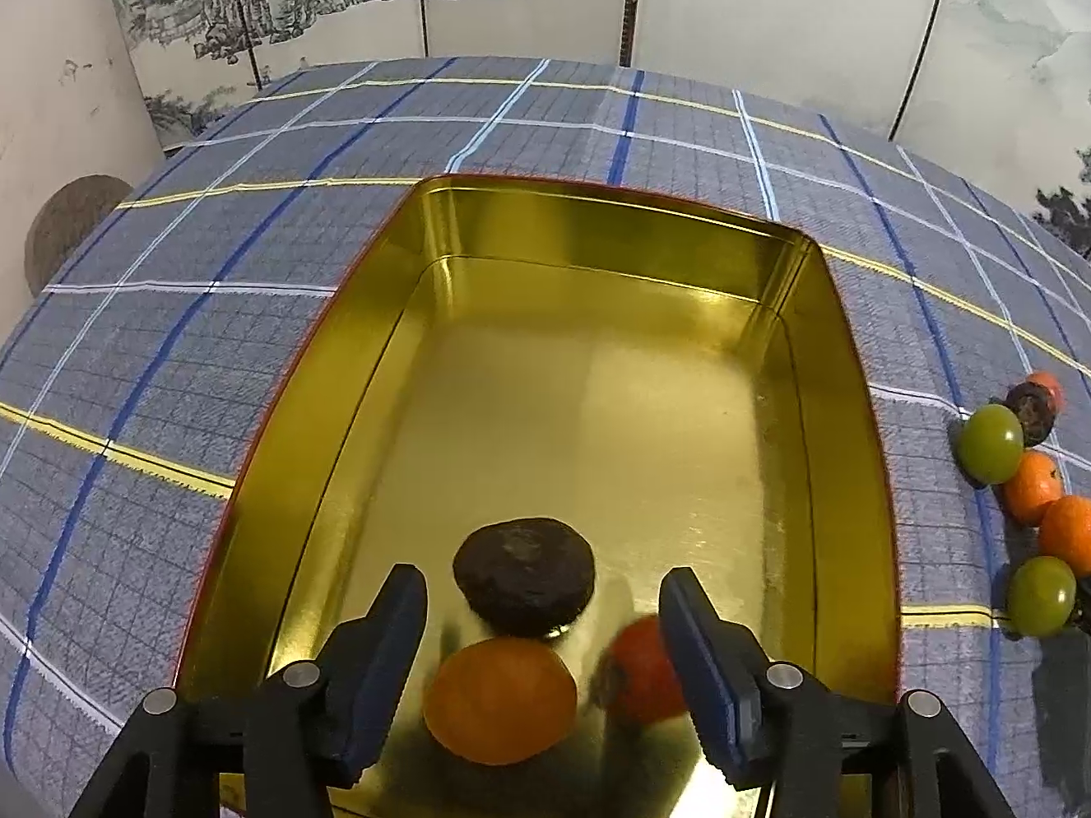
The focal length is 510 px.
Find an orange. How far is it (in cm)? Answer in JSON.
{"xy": [503, 699], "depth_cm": 11.0}
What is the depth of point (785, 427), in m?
0.188
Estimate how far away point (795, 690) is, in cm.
7.1
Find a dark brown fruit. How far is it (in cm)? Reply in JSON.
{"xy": [522, 572], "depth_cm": 13.1}
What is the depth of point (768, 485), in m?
0.174
